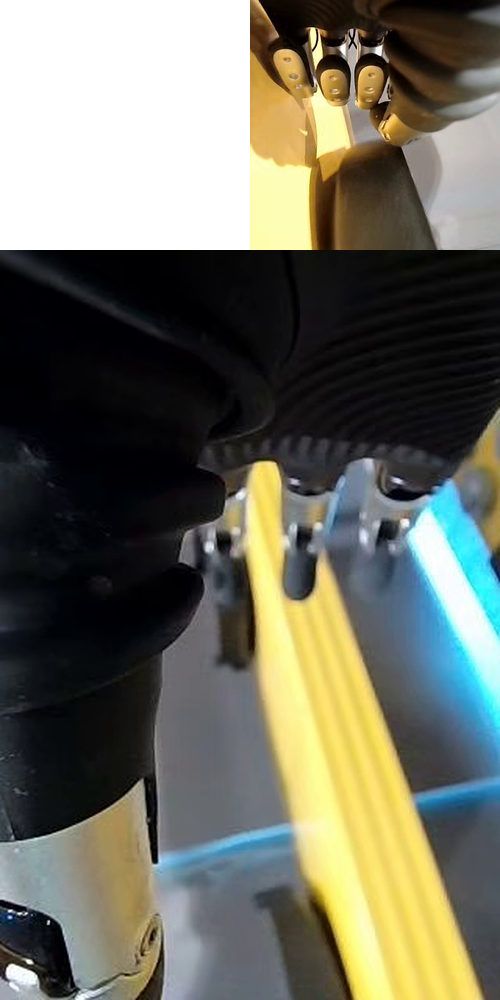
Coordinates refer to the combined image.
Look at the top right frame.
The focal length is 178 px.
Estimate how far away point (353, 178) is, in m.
0.129
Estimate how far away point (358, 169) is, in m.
0.128
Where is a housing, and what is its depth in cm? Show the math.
Location: (368, 203)
Opposite edges: (310, 195), (418, 195)
Size in pixels = 418 − 310 = 108 px
Actual size ≈ 6.6 cm
Distance = focal length × actual size / size in pixels = 178 × 6.6 / 108 = 10.9 cm
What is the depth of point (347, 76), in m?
0.120
